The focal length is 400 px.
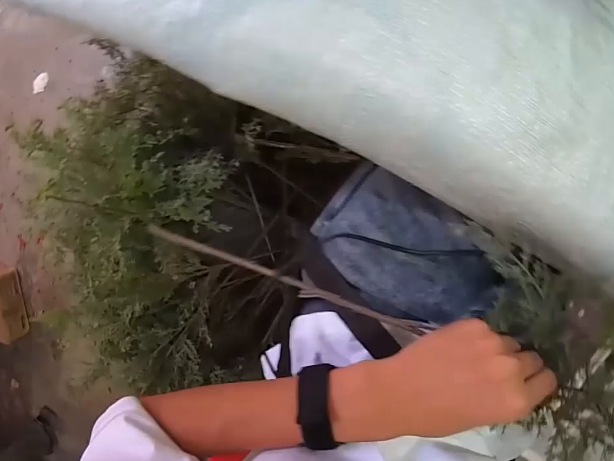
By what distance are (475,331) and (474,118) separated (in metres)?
0.136

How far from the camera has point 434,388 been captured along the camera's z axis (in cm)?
23.4

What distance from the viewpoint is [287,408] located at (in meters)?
0.257

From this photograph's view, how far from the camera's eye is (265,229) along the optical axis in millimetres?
760

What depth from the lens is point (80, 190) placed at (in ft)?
1.613

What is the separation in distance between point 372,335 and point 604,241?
202mm

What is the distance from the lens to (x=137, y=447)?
0.237m

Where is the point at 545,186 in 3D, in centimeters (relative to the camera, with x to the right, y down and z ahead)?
(14.9, -3.2, 22.0)

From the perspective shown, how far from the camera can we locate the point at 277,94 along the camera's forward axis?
0.240 meters

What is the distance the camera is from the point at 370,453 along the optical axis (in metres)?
0.263

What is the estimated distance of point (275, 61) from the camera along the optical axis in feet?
0.742

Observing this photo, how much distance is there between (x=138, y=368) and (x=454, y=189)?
654 millimetres

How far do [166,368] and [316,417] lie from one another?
0.574 m

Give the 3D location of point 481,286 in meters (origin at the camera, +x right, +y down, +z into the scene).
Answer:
(0.145, 0.043, 0.310)

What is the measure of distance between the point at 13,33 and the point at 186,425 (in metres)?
1.289

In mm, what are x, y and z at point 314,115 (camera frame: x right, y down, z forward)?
(4, -72, 245)

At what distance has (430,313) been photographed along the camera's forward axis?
0.321 meters

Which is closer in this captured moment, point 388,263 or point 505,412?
point 505,412

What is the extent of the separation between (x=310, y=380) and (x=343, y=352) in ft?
0.250
